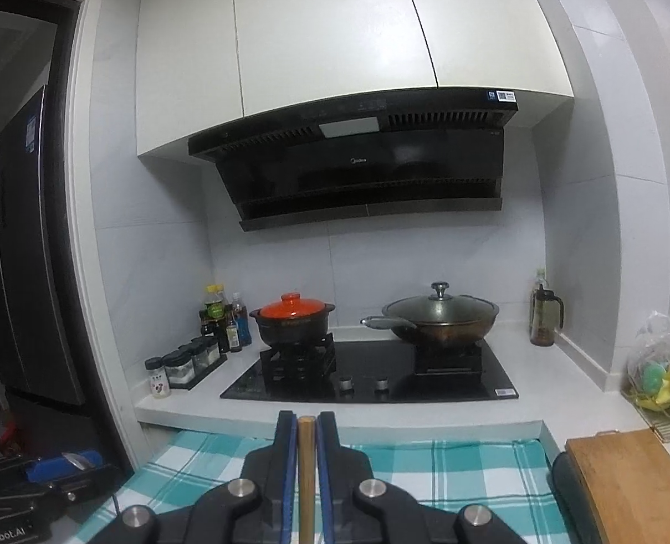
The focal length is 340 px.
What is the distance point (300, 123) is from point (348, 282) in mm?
598

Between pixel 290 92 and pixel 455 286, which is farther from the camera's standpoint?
pixel 455 286

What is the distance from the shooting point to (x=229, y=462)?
607 mm

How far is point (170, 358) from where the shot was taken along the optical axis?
2.858 feet

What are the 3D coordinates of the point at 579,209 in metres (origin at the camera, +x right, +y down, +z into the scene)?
(0.679, -0.206, 0.759)

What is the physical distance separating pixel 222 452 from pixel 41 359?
2.495ft

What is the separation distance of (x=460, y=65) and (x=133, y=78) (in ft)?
3.190

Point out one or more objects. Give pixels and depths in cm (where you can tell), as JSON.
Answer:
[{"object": "checked cloth", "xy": [476, 473], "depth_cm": 51.1}, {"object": "single bamboo chopstick", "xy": [306, 501]}, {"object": "cutting board", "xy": [643, 501]}]

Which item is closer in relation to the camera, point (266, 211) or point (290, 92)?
point (290, 92)

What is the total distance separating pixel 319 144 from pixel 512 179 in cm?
66.4

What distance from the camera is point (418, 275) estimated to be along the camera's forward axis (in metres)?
1.163

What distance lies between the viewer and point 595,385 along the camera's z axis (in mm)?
641

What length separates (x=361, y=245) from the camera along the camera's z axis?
1189mm

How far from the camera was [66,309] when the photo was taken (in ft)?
2.256

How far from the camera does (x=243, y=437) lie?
0.699 metres

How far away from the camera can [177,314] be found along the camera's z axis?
1.036m

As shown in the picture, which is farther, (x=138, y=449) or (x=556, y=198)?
(x=556, y=198)

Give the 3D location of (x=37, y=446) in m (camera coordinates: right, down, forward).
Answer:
(-1.324, 0.714, 0.922)
